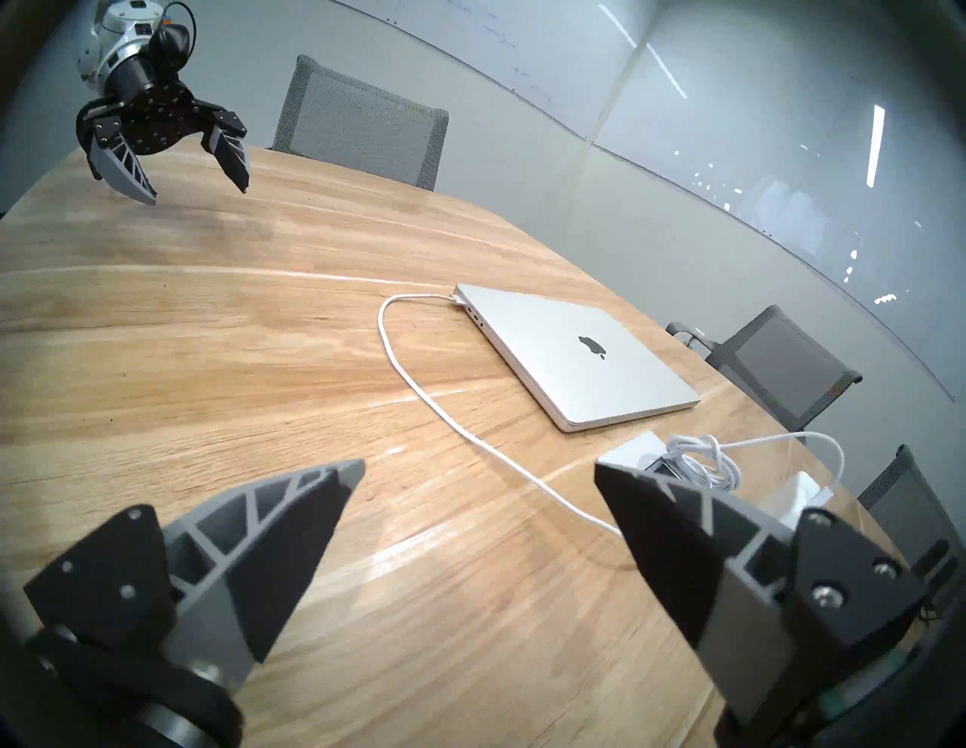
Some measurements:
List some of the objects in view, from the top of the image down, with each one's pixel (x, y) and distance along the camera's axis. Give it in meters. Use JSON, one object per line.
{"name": "whiteboard", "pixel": [565, 58], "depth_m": 2.052}
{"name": "gray mesh chair", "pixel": [328, 115], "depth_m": 0.867}
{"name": "silver laptop", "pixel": [584, 368], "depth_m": 0.395}
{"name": "gray mesh chair", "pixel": [791, 375], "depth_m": 1.104}
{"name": "white charging cable", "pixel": [726, 475], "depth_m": 0.289}

